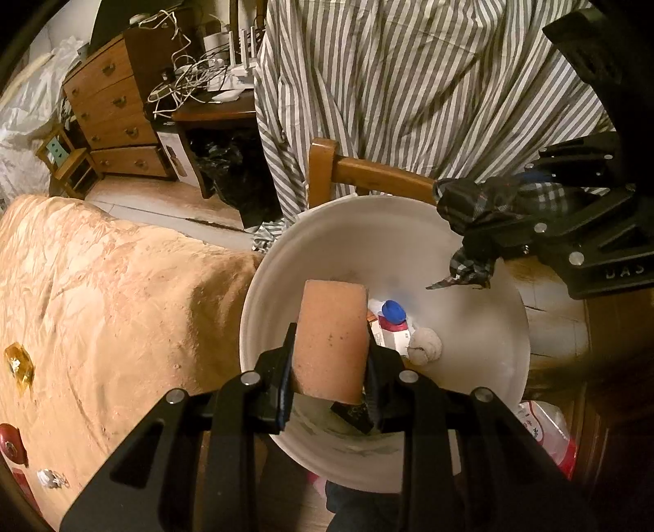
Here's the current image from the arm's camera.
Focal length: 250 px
The white bucket at (469, 356) is more remote from the camera than pixel (366, 348) by 16 centimeters.
The crumpled tissue at (425, 346) is more remote from the camera than the tan sponge block at (331, 339) by 25 centimeters.
The blue-capped bottle at (393, 317) is more remote from the camera than pixel (262, 393) by 30 centimeters.
